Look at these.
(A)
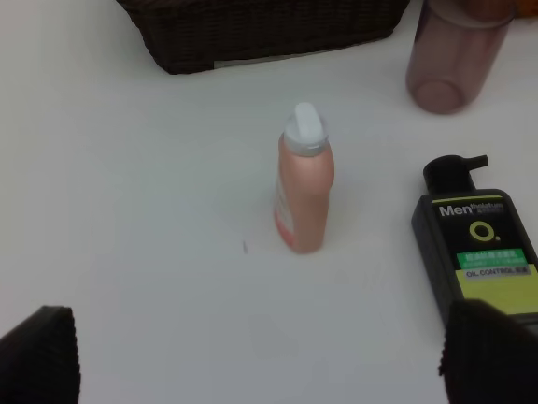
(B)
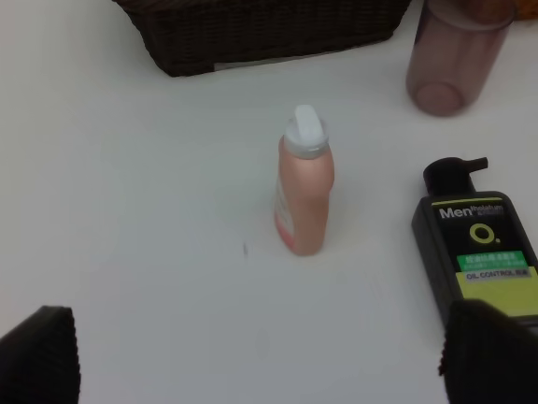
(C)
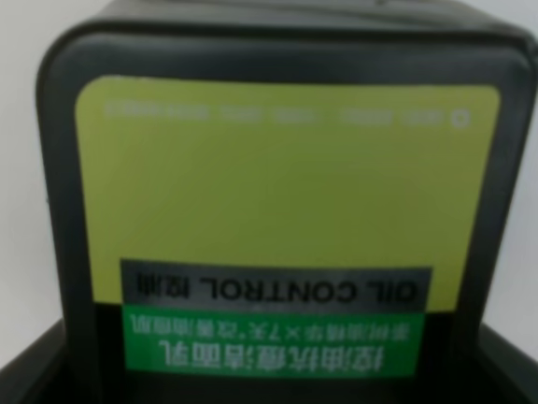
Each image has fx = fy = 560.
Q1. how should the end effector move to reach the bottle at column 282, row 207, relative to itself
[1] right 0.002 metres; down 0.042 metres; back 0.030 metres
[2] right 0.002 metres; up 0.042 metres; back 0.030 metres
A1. [2]

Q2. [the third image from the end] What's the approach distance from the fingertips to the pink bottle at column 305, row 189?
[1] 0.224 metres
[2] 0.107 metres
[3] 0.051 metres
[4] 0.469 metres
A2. [1]

